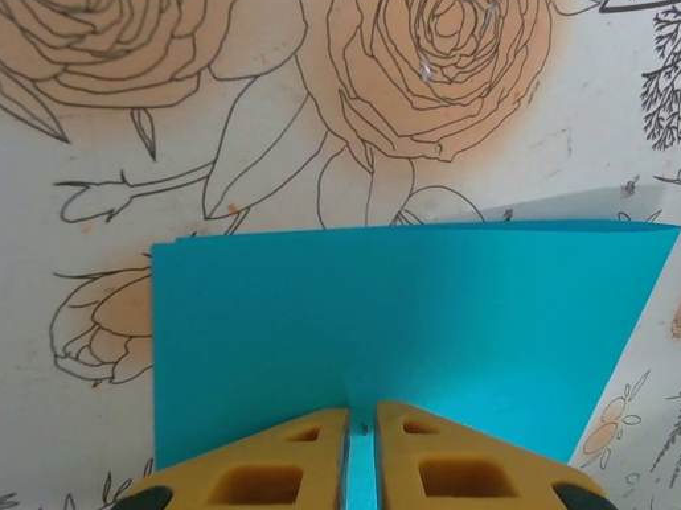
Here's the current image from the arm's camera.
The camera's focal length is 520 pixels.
Can you tell how far the spot at <649, 379> is from the camera?
(A) 8 cm
(B) 26 cm
(C) 14 cm
(D) 48 cm
Answer: (C) 14 cm
Is the spot at <45, 321> nearer the camera than the blue paper near <409, 315>, or is it the reverse?
(A) the spot at <45, 321>
(B) the blue paper near <409, 315>
Answer: (A) the spot at <45, 321>
Give the depth of the spot at <620, 139> relative to the camera.
(A) 15 cm
(B) 9 cm
Answer: (B) 9 cm
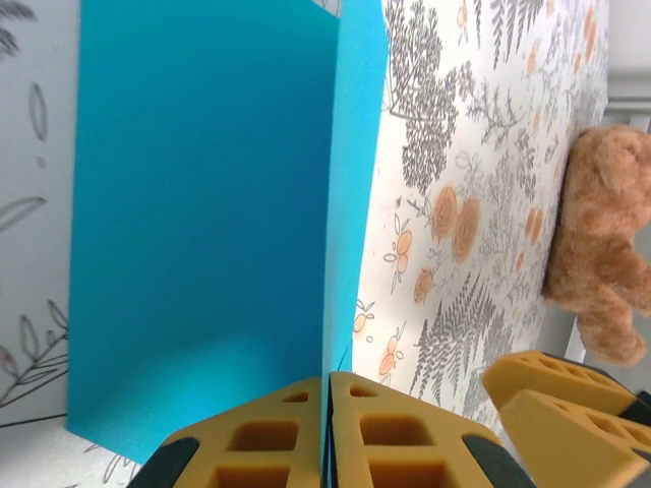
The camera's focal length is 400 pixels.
Can you tell how far the spot at <514, 331> is from the camera?
(A) 23 cm
(B) 86 cm
(C) 44 cm
Answer: (C) 44 cm
Is the teddy bear near <604, 254> nearer the camera than the paper near <203, 225>, or is it the reverse?
(A) the teddy bear
(B) the paper
Answer: (B) the paper
Give the depth of the spot at <597, 283> relative to the camera.
(A) 46 cm
(B) 80 cm
Answer: (A) 46 cm
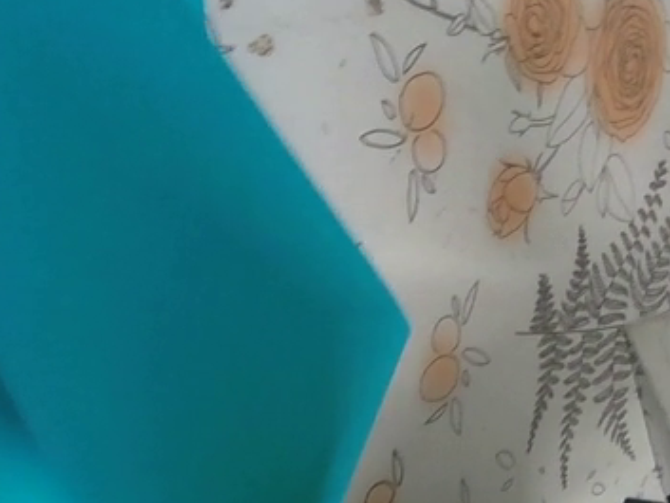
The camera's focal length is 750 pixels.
Can you tell how far the spot at <306, 107> is from the camera?
(A) 26 cm
(B) 36 cm
(C) 13 cm
(D) 18 cm
Answer: (C) 13 cm
Is the paper near <31, 262> nearer the camera than the spot at <625, 401>, or is it the reverse?
(A) the paper near <31, 262>
(B) the spot at <625, 401>
Answer: (A) the paper near <31, 262>
Give the depth of the spot at <446, 458> relative to the camera.
(A) 66 cm
(B) 27 cm
(C) 17 cm
(D) 42 cm
Answer: (C) 17 cm
